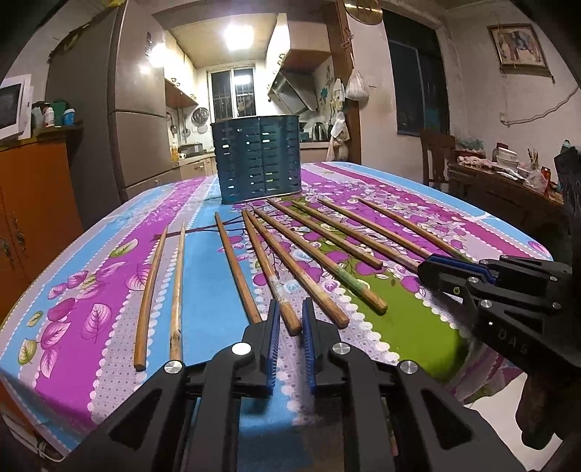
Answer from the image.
[request] How far from the camera would you say point (302,123) is?
A. 3959 mm
B. 1167 mm
C. 2150 mm
D. 634 mm
[reply] C
[request] Figure out whether point (390,130) or point (183,206) is nearer the camera.
A. point (390,130)
B. point (183,206)
[reply] B
[request] Which one is closer to the lens, point (459,121) or point (330,410), in this image?
A. point (459,121)
B. point (330,410)
[reply] B
[request] the depth at point (365,301)?
A. 136 mm
B. 235 mm
[reply] A
[request] Range to point (143,244)?
A. 412 mm
B. 243 mm
[reply] B
